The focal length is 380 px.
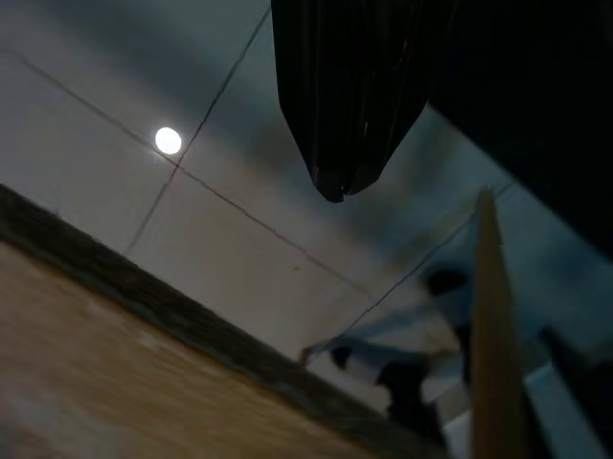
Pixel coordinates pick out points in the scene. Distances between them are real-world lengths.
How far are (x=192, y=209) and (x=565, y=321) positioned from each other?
3.010ft

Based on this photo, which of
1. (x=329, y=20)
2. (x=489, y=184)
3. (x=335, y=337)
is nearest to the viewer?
(x=329, y=20)

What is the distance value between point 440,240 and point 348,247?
199 mm

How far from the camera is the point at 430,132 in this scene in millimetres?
707

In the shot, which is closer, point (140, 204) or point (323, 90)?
point (323, 90)

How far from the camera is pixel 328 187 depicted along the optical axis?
91 millimetres

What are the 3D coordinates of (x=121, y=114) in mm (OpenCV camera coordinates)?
(-376, -245, 760)

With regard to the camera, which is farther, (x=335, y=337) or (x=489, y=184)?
(x=335, y=337)

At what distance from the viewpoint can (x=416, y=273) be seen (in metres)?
0.862

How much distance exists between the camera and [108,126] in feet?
2.539

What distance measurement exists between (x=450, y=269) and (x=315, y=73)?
850 mm

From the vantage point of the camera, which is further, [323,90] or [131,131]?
[131,131]

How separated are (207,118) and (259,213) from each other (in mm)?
223

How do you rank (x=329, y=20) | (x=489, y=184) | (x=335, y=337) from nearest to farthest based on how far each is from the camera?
(x=329, y=20) < (x=489, y=184) < (x=335, y=337)

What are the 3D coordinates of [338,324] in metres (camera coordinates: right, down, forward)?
(0.080, 0.226, 0.958)

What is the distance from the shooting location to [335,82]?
7.0 cm

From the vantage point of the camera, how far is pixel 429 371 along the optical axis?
1.009m

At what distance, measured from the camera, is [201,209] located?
84.1 centimetres

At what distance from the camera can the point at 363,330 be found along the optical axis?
95.9 cm

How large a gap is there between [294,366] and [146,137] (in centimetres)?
77.4

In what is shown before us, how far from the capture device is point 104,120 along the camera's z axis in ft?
2.530

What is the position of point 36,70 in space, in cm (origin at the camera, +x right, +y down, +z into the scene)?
(-54.2, -33.2, 75.2)

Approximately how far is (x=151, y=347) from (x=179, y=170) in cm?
75.5
